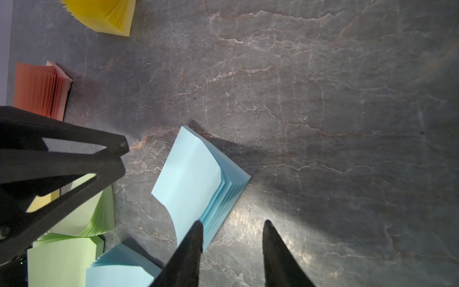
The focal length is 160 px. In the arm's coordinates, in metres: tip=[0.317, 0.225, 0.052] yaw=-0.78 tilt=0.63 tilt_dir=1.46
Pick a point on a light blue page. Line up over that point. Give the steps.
Light blue page: pixel (188, 180)
Going straight down, the gripper lands at: (252, 206)
Offset right in the image ≈ -0.059 m
Offset up in the image ≈ 0.016 m
Image right, in the arm's axes = (cos(yaw), sin(yaw)) = (cos(-0.78), sin(-0.78)) = (0.711, -0.703)
Image up, in the arm's axes = (-sin(yaw), cos(yaw)) = (0.703, 0.711)
Move = offset right * image right + offset up * image up = -0.059 * (0.711, -0.703) + 0.016 * (0.703, 0.711) = (-0.031, 0.053) m
Target = tip + move = (0.317, 0.225) + (-0.031, 0.053) = (0.286, 0.278) m
Length of the move = sqrt((-0.031)^2 + 0.053^2) = 0.061 m
Lined up before the move (within 0.02 m)? 0.061 >= 0.02, so no
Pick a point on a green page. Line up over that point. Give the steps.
Green page: pixel (59, 260)
Going straight down, the gripper lands at: (252, 206)
Offset right in the image ≈ -0.265 m
Offset up in the image ≈ -0.102 m
Image right, in the arm's axes = (cos(yaw), sin(yaw)) = (cos(-0.78), sin(-0.78)) = (0.711, -0.703)
Image up, in the arm's axes = (-sin(yaw), cos(yaw)) = (0.703, 0.711)
Move = offset right * image right + offset up * image up = -0.265 * (0.711, -0.703) + (-0.102) * (0.703, 0.711) = (-0.260, 0.114) m
Target = tip + move = (0.317, 0.225) + (-0.260, 0.114) = (0.057, 0.339) m
Length of the move = sqrt((-0.260)^2 + 0.114^2) = 0.284 m
Lined up before the move (within 0.02 m)? 0.284 >= 0.02, so no
